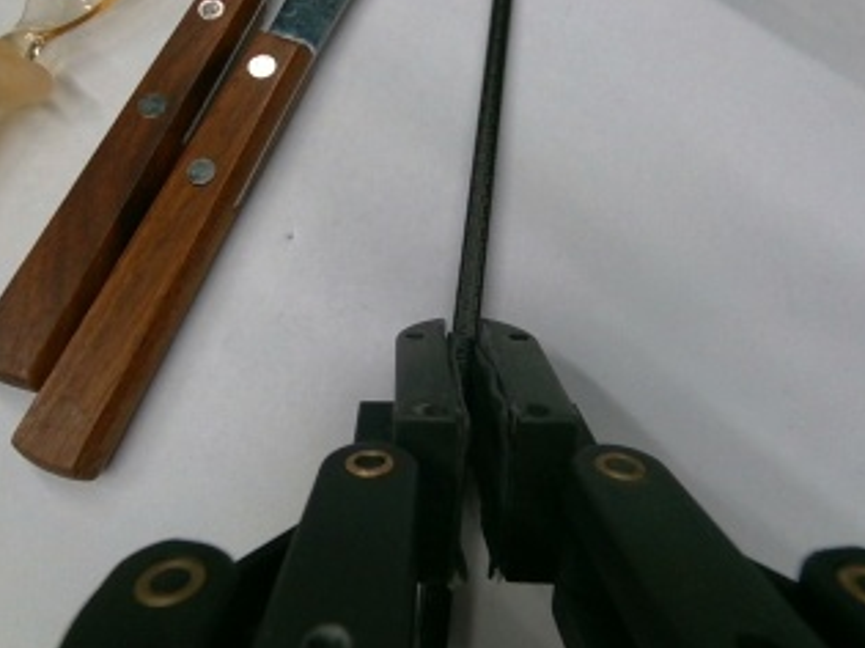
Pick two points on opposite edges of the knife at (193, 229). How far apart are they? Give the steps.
Real size ≈ 1.5 cm
Edge pixels: (151, 206), (218, 244)
Size in the image = sqrt((218 - 151)^2 + (244 - 206)^2) = 77 px
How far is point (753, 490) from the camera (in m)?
0.11
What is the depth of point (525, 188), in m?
0.13
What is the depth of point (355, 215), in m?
0.12
